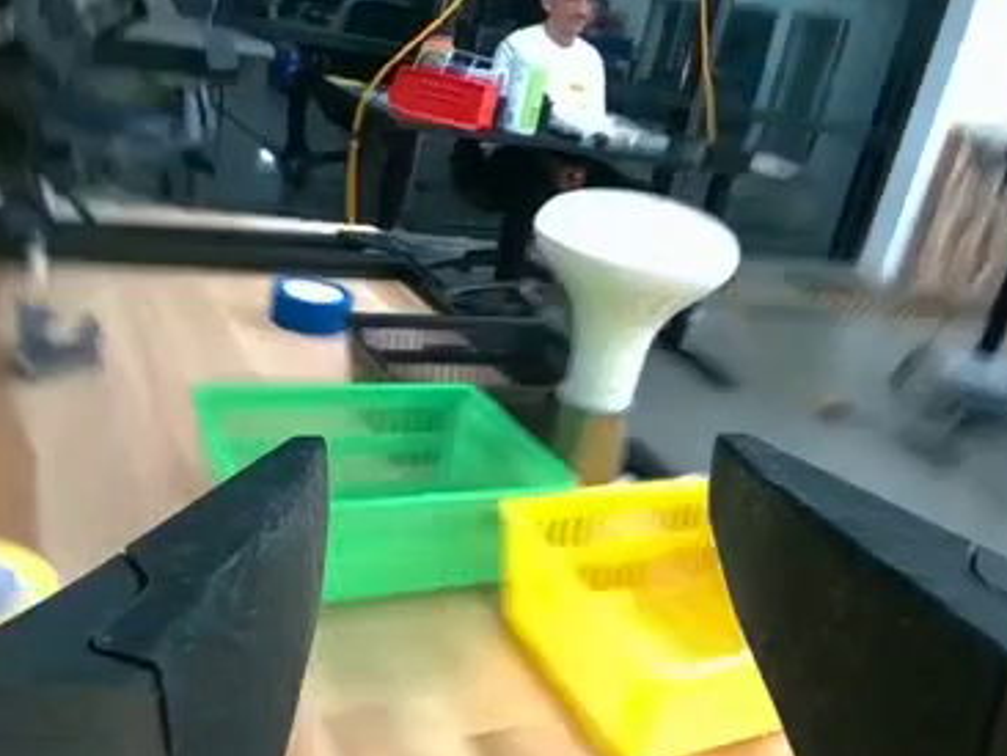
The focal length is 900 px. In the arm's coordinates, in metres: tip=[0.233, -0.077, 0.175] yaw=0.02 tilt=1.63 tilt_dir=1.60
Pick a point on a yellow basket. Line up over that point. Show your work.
Yellow basket: pixel (612, 562)
Where the gripper would land: below the image
Error right in the image ≈ 0.095 m
Error up in the image ≈ 0.257 m
Image right, in the arm's axes = (cos(yaw), sin(yaw)) = (cos(0.02), sin(0.02)) = (1.000, 0.020)
Image up, in the arm's axes = (-sin(yaw), cos(yaw)) = (-0.020, 1.000)
Move = error right · image right + error up · image up = 0.095 · (1.000, 0.020) + 0.257 · (-0.020, 1.000) = (0.090, 0.259) m
New position = tip + move = (0.233, -0.077) + (0.090, 0.259) = (0.323, 0.182) m
Length of the move = √(0.090² + 0.259²) = 0.274 m
Already lined up (within 0.02 m)? 0.274 ≥ 0.02, so no
